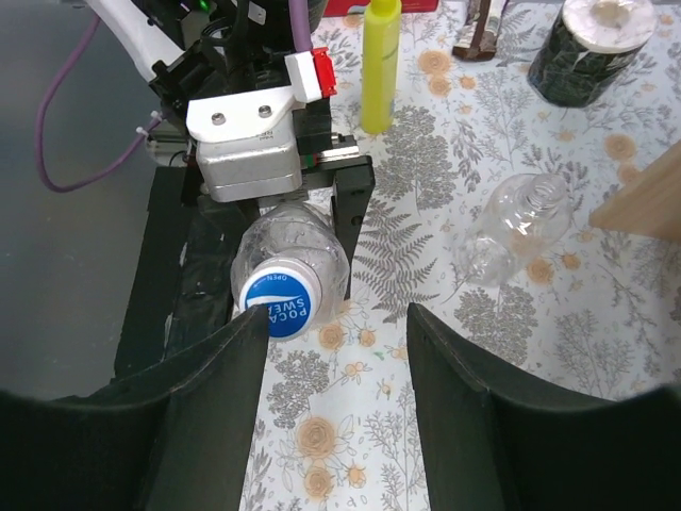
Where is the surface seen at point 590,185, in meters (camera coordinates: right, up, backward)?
(0.306, 0.091, -0.509)

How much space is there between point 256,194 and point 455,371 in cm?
12.5

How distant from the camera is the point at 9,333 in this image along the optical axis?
487 mm

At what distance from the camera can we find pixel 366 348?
0.459m

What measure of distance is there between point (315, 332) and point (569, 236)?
318mm

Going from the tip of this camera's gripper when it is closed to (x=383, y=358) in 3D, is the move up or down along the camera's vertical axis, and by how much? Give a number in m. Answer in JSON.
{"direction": "down", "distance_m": 0.087}

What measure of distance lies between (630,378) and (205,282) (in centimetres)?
47.9

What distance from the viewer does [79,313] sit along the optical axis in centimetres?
48.9

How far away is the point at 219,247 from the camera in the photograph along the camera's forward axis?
1.669ft

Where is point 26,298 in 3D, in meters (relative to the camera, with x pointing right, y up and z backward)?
(-0.381, -0.047, -0.500)

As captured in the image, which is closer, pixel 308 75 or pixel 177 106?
pixel 308 75

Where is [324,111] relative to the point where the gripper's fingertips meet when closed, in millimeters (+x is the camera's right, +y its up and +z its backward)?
(-6, 82, -26)

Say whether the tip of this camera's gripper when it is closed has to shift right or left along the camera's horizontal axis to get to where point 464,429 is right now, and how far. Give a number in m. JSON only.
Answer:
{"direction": "right", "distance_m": 0.025}

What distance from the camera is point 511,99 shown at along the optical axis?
1.821 ft

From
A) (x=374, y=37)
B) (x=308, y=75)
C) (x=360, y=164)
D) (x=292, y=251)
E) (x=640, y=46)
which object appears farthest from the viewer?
(x=640, y=46)

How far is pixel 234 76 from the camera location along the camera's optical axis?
25.3cm

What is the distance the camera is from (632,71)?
0.561m

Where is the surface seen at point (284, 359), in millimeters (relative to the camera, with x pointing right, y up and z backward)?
(-62, -109, -459)

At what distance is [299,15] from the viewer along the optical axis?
0.517 ft

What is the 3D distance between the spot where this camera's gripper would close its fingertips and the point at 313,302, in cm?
1.3

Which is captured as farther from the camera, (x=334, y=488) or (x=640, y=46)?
(x=640, y=46)

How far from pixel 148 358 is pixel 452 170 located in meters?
0.424

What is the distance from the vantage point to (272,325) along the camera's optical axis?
15.8cm

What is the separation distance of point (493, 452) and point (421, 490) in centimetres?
40.4

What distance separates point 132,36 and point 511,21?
0.509 meters

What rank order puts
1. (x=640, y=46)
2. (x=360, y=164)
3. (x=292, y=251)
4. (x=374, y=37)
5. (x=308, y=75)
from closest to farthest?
(x=308, y=75) → (x=292, y=251) → (x=360, y=164) → (x=374, y=37) → (x=640, y=46)
